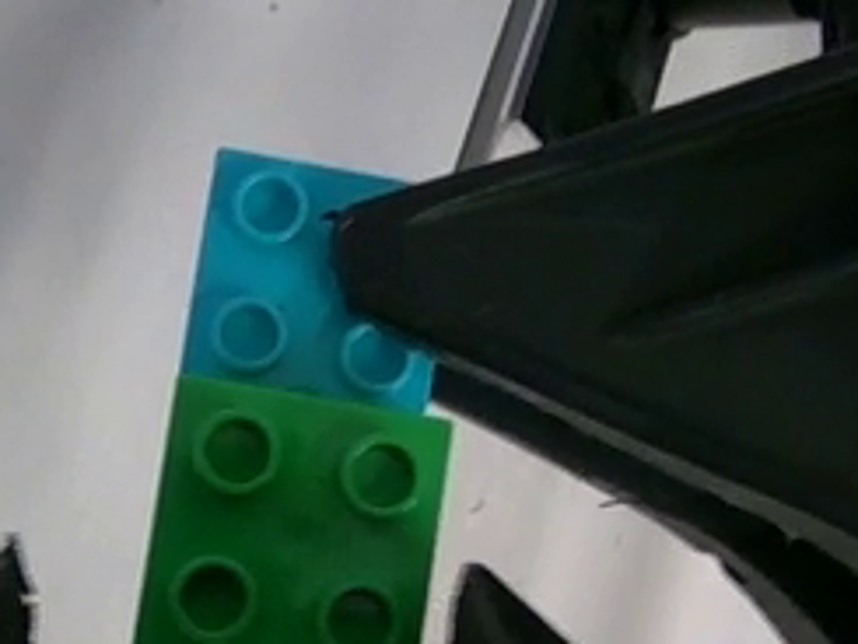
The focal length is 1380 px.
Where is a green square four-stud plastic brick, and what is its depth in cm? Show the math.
Location: (295, 533)
Edges: (156, 516), (433, 558)
Span in the image = √((433 - 156)² + (558 - 516)²) = 280 px
Physical span ≈ 3.1 cm
Depth = focal length · physical span / span in the image = 1380 · 3.1 / 280 = 15.3 cm
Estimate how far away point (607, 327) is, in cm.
16.5
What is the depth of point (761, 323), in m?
0.165
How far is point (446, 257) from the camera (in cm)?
16.4
